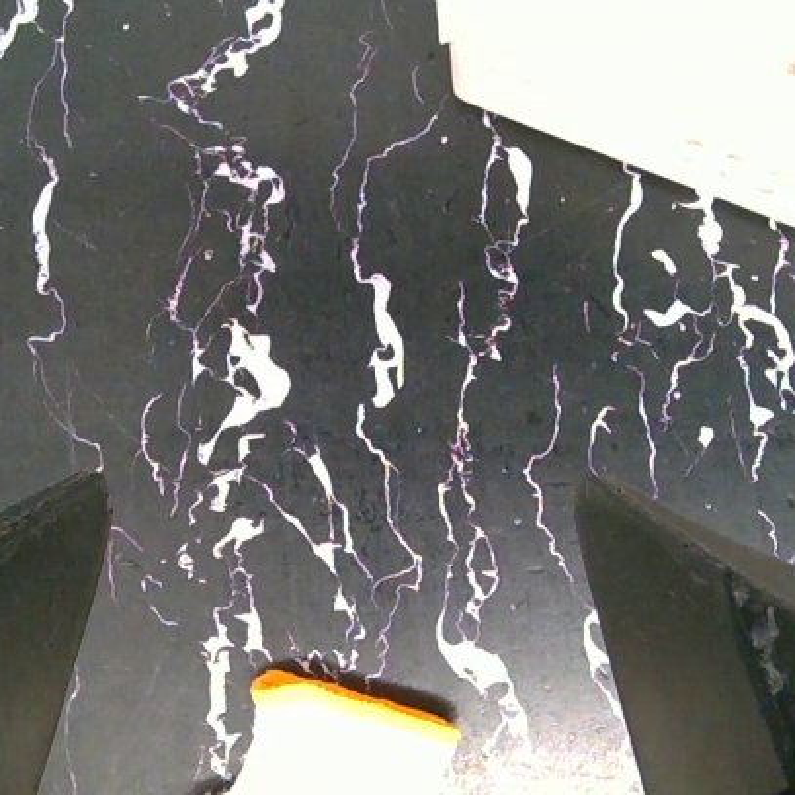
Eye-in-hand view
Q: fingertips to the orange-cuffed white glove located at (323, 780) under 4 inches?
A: no
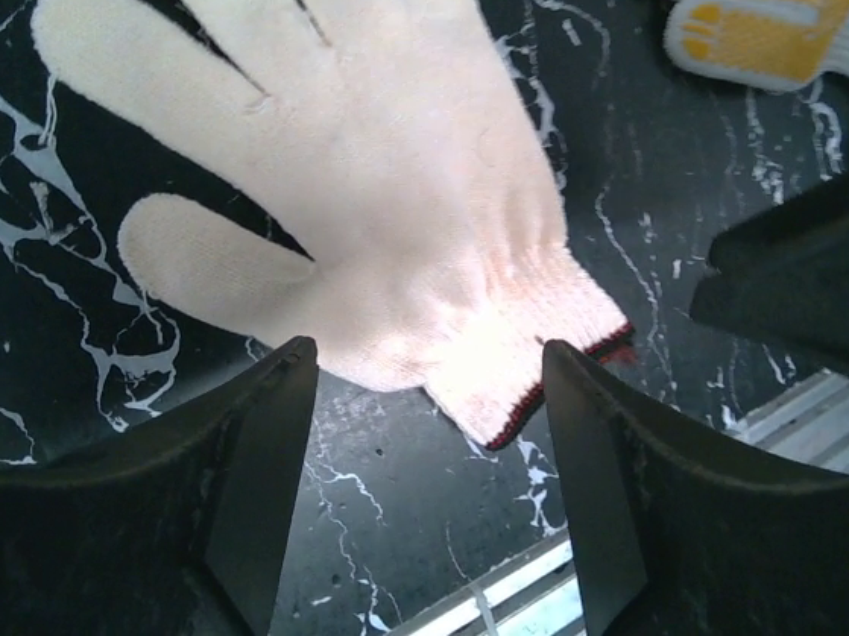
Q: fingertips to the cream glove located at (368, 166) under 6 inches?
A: yes
